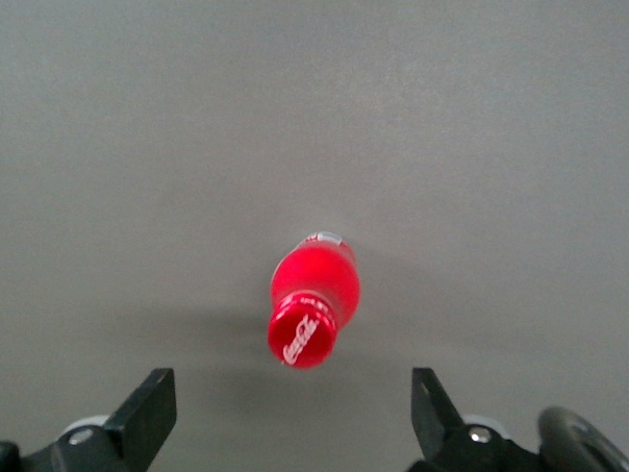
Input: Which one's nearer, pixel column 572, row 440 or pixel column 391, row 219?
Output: pixel column 572, row 440
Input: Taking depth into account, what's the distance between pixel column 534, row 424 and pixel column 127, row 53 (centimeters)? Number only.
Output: 46.5
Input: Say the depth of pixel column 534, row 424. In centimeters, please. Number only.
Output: 34.1
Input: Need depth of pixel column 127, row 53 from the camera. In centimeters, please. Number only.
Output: 32.9
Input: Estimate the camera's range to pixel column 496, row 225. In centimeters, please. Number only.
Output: 32.8
